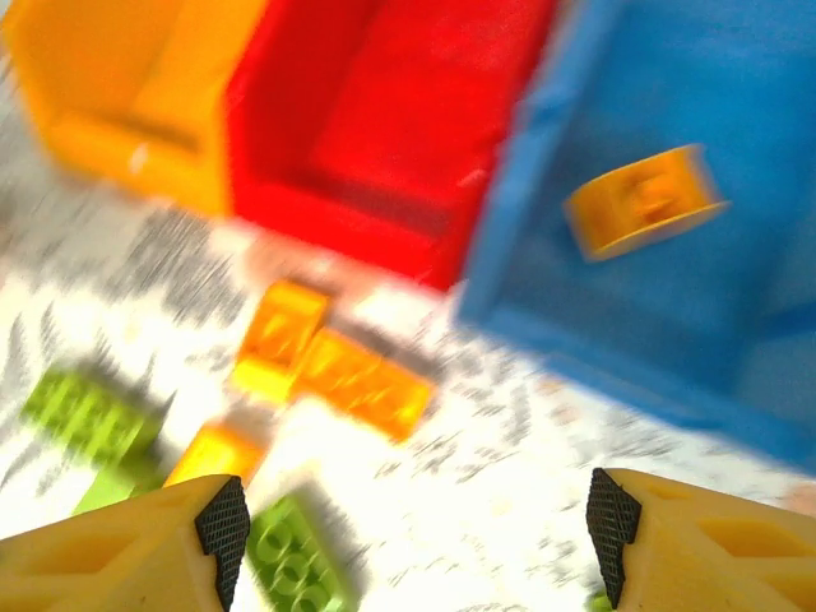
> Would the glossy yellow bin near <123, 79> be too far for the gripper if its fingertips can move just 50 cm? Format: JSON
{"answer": false}
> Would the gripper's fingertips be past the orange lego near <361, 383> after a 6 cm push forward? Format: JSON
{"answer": false}
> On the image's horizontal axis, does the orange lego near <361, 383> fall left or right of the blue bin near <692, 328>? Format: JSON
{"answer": "left"}
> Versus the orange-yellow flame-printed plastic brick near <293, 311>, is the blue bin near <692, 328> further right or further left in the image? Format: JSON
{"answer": "right"}
